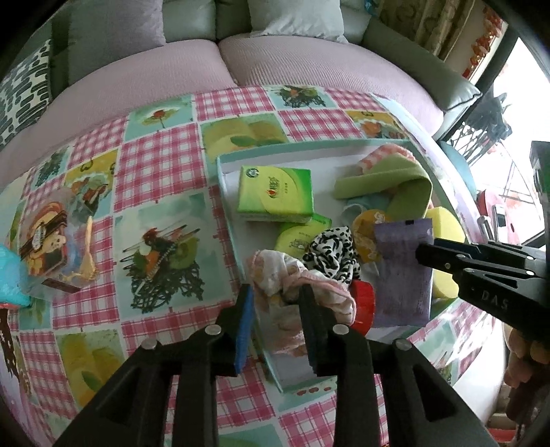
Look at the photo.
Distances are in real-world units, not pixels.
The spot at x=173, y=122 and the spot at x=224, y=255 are 8.8 in apart.
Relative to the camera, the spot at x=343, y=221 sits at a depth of 8.3 in.
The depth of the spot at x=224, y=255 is 7.8 in.
